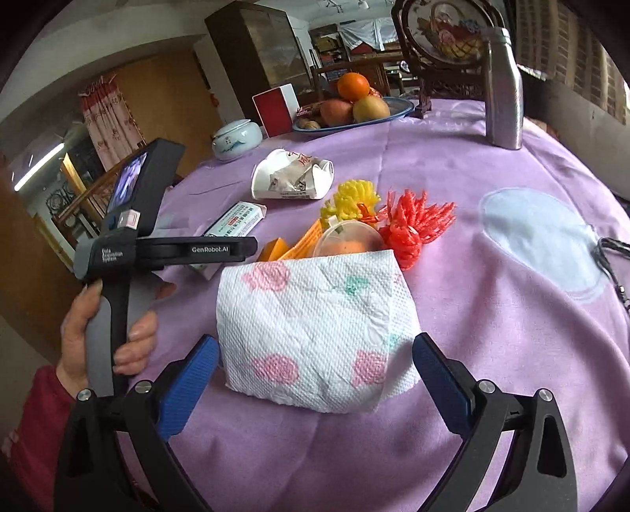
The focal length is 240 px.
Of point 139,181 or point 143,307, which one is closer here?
point 139,181

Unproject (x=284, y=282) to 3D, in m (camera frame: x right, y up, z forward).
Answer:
(-0.017, -0.008, 0.123)

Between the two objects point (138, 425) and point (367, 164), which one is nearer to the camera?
point (138, 425)

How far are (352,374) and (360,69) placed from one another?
4.142ft

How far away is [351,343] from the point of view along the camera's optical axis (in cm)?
10.8

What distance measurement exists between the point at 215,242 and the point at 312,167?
159mm

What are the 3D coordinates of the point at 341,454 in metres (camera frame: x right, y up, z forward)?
(0.012, -0.094, 0.095)

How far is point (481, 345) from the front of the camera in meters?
0.111

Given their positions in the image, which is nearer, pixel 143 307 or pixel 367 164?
pixel 143 307

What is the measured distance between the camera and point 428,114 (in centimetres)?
43.6

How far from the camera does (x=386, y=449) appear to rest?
0.298 feet

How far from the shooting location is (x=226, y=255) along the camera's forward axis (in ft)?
0.540

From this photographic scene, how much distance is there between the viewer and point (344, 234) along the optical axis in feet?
0.484

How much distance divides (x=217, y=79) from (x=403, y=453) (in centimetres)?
290.6

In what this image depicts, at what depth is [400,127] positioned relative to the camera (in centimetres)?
38.7

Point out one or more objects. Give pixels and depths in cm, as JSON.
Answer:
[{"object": "printed paper towel", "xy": [315, 331], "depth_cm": 11.2}]

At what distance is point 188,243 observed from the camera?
0.482 feet

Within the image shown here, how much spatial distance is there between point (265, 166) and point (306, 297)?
0.702ft
